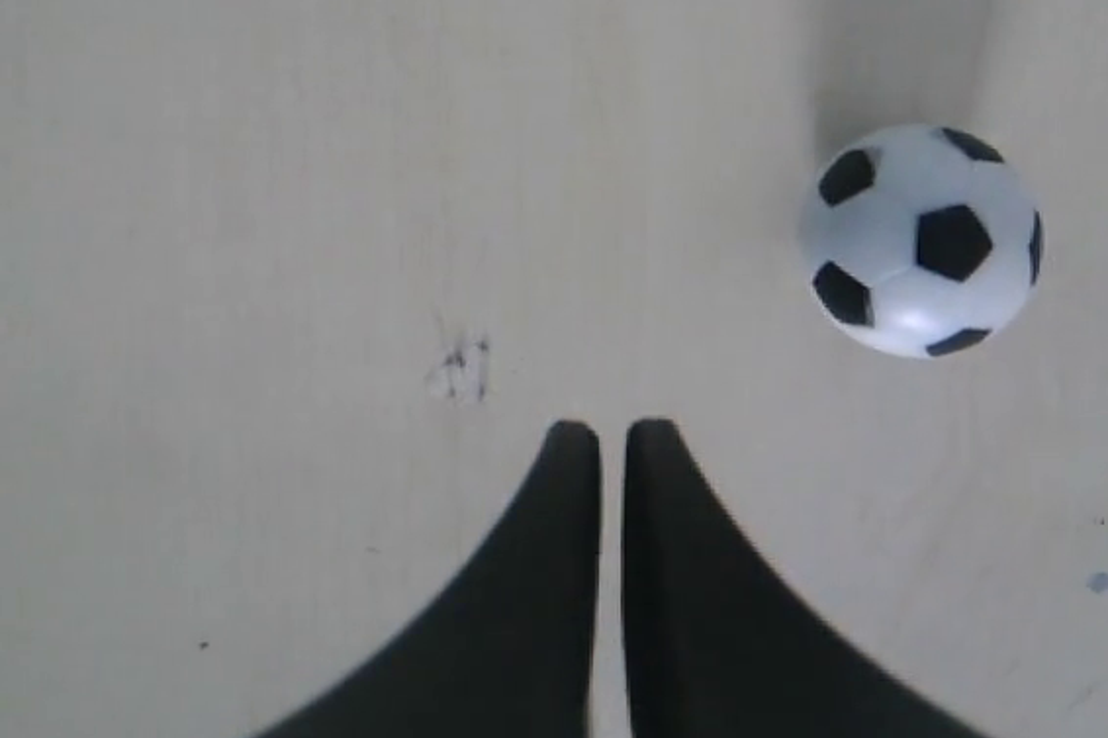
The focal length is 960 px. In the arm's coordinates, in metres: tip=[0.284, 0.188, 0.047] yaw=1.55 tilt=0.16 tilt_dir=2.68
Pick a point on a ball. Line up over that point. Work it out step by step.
Ball: at (921, 241)
Spot straight below the gripper: (597, 354)
Error right in the image ≈ 0.043 m
Error up in the image ≈ 0.029 m
Image right, in the arm's axes = (cos(yaw), sin(yaw)) = (cos(1.55), sin(1.55)) = (0.021, 1.000)
Image up, in the arm's axes = (-sin(yaw), cos(yaw)) = (-1.000, 0.021)
Move = error right * image right + error up * image up = 0.043 * (0.021, 1.000) + 0.029 * (-1.000, 0.021) = (-0.028, 0.044) m
Goal = tip + move = (0.284, 0.188) + (-0.028, 0.044) = (0.256, 0.232) m
Length of the move = sqrt((-0.028)^2 + 0.044^2) = 0.052 m
Lined up before the move (within 0.02 m)? 0.052 >= 0.02, so no
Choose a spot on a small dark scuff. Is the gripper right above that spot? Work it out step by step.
Small dark scuff: at (461, 369)
Spot straight below the gripper: (597, 354)
Error right in the image ≈ -0.023 m
Error up in the image ≈ -0.002 m
Image right, in the arm's axes = (cos(yaw), sin(yaw)) = (cos(1.55), sin(1.55)) = (0.021, 1.000)
Image up, in the arm's axes = (-sin(yaw), cos(yaw)) = (-1.000, 0.021)
Move = error right * image right + error up * image up = -0.023 * (0.021, 1.000) + (-0.002) * (-1.000, 0.021) = (0.002, -0.023) m
Goal = tip + move = (0.284, 0.188) + (0.002, -0.023) = (0.286, 0.165) m
Length of the move = sqrt(0.002^2 + (-0.023)^2) = 0.023 m
Lined up (within 0.02 m)? 0.023 >= 0.02, so no
